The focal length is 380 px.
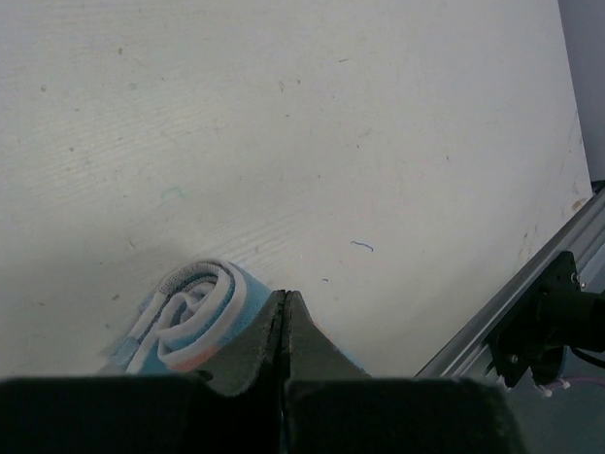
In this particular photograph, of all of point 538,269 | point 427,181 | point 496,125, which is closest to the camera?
point 427,181

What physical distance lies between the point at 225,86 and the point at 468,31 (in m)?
0.28

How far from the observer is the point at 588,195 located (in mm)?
540

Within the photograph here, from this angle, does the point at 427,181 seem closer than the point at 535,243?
Yes

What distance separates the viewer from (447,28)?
0.36m

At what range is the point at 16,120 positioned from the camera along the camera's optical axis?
0.18 meters

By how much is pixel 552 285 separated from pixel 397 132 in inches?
11.43

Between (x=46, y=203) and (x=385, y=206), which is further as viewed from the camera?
(x=385, y=206)

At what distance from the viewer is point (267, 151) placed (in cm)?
25.7

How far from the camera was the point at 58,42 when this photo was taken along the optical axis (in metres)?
0.19

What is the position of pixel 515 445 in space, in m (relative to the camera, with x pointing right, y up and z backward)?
(0.017, -0.018, -0.030)

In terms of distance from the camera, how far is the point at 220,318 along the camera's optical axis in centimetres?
17.7

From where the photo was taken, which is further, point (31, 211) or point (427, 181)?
point (427, 181)

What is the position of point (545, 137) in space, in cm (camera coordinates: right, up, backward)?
(30.5, 11.2, -46.8)

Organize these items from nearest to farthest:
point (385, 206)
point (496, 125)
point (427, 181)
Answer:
point (385, 206)
point (427, 181)
point (496, 125)

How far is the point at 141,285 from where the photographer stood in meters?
0.21

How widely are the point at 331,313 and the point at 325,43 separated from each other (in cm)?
20.3

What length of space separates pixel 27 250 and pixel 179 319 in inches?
3.16

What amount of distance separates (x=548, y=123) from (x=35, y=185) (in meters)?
0.54

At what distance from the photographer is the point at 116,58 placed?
20.7 cm

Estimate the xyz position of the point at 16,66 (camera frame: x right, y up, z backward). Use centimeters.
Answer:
(-13.8, 7.7, -18.3)

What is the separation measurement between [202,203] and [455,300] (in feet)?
0.88

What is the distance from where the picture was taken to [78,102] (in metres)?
0.20
